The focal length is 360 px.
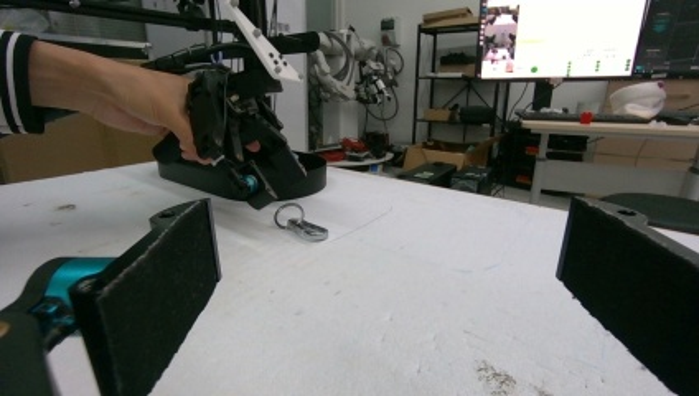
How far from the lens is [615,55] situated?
1.402m

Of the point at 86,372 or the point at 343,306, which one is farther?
the point at 343,306

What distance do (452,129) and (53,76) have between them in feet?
10.703

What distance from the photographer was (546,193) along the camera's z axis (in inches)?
103.98

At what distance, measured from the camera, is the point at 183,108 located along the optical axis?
31.4 centimetres

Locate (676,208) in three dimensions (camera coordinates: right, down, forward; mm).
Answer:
(878, 30, 956)

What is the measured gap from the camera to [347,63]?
2942mm

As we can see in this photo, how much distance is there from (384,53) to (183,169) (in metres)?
3.154

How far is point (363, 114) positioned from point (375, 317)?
3511mm

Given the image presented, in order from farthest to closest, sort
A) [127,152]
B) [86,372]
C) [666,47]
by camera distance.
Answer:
1. [127,152]
2. [666,47]
3. [86,372]

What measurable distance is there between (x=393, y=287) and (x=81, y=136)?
5.972 feet

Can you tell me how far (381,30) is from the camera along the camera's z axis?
127.53 inches

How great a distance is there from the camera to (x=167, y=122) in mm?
309

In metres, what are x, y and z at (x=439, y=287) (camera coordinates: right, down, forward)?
(0.062, 0.063, 0.248)

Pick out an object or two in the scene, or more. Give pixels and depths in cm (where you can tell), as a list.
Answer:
- tray (305, 177)
- clip (300, 223): 34.5 cm

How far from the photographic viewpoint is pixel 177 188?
0.472 metres

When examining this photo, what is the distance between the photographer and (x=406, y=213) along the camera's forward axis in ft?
1.277

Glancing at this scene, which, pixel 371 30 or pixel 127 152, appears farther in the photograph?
pixel 371 30
